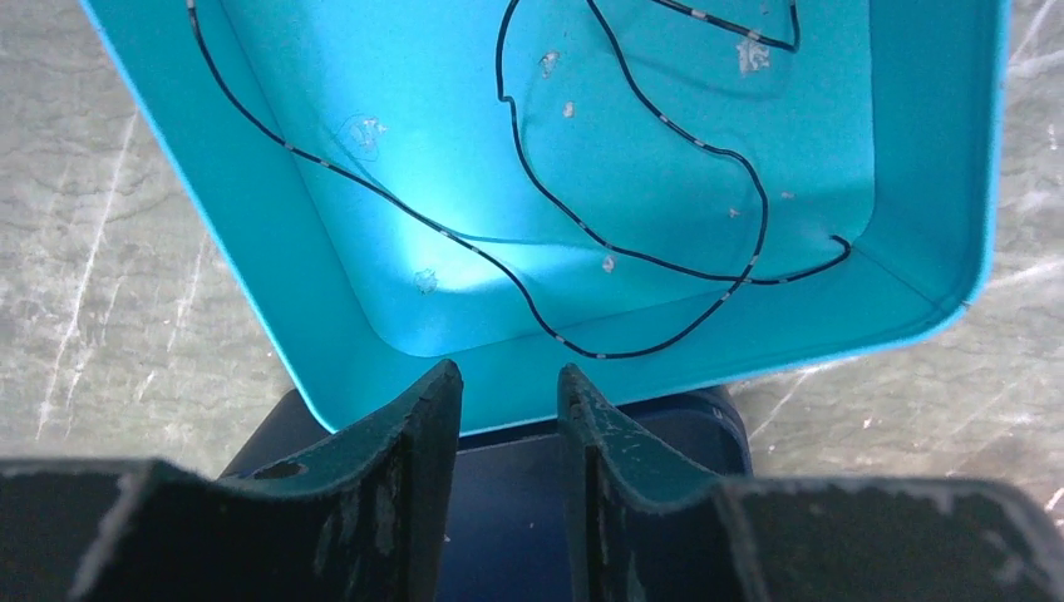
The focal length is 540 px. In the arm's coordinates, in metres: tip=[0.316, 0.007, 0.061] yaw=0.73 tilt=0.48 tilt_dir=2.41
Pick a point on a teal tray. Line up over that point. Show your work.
Teal tray: pixel (858, 118)
Where the gripper would land: (523, 292)
Offset right in the image ≈ 0.103 m
Offset up in the image ≈ 0.063 m
Image right, in the arm's axes = (cos(yaw), sin(yaw)) = (cos(0.73), sin(0.73)) = (0.745, 0.667)
Image up, in the arm's axes = (-sin(yaw), cos(yaw)) = (-0.667, 0.745)
Move = offset right * image right + offset up * image up = 0.103 * (0.745, 0.667) + 0.063 * (-0.667, 0.745) = (0.035, 0.116) m
Target = tip + move = (0.316, 0.007) + (0.035, 0.116) = (0.351, 0.123) m
Distance to move = sqrt(0.035^2 + 0.116^2) = 0.121 m
Lined up before the move (within 0.02 m)? 0.121 >= 0.02, so no
